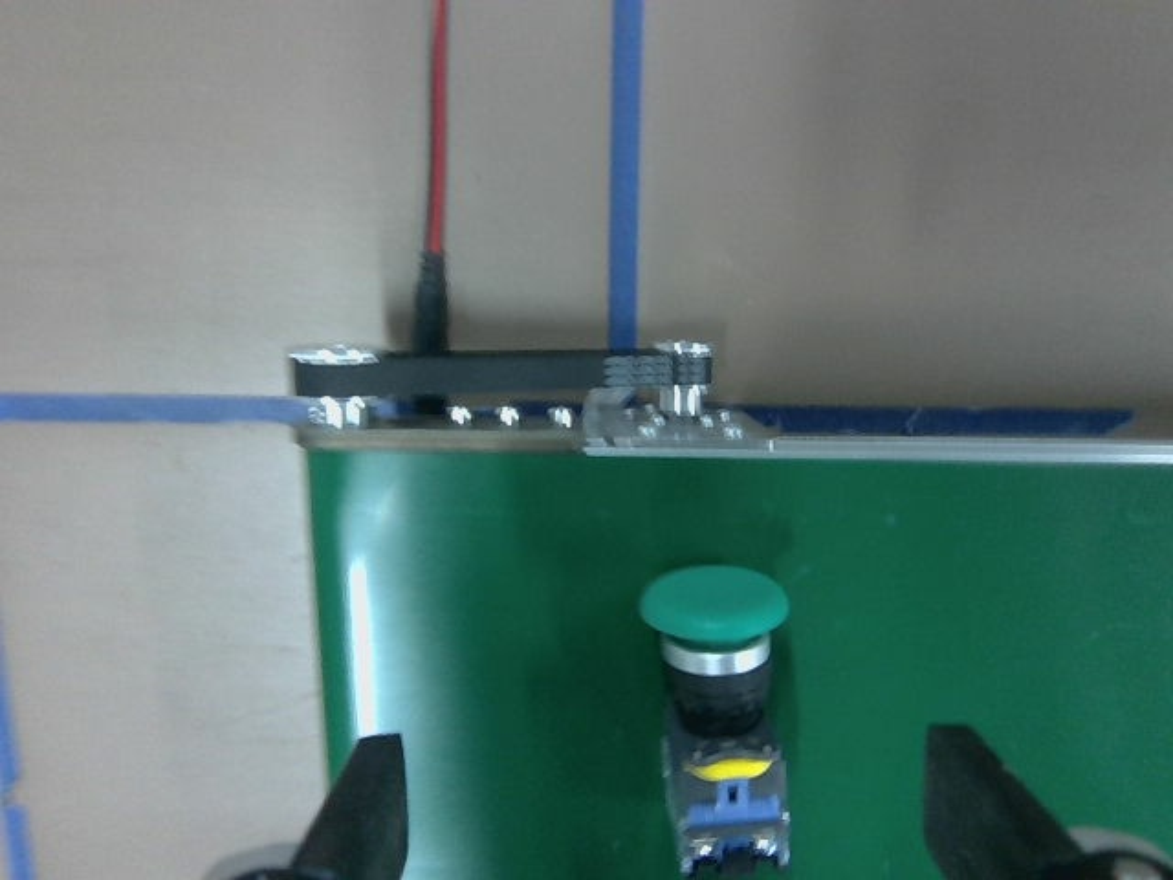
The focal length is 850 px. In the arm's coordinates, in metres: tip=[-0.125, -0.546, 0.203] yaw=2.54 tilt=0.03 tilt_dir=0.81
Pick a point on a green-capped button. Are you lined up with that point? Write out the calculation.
Green-capped button: at (715, 605)
Where the gripper would land: (637, 597)
Error right in the image ≈ 0.022 m
Error up in the image ≈ -0.002 m
Image right, in the arm's axes = (cos(yaw), sin(yaw)) = (cos(2.54), sin(2.54)) = (-0.824, 0.566)
Image up, in the arm's axes = (-sin(yaw), cos(yaw)) = (-0.566, -0.824)
Move = error right · image right + error up · image up = 0.022 · (-0.824, 0.566) + (-0.002) · (-0.566, -0.824) = (-0.017, 0.014) m
Target = tip + move = (-0.125, -0.546) + (-0.017, 0.014) = (-0.142, -0.532) m
Length of the move = √((-0.017)² + 0.014²) = 0.022 m
Lined up (within 0.02 m)? 0.022 ≥ 0.02, so no
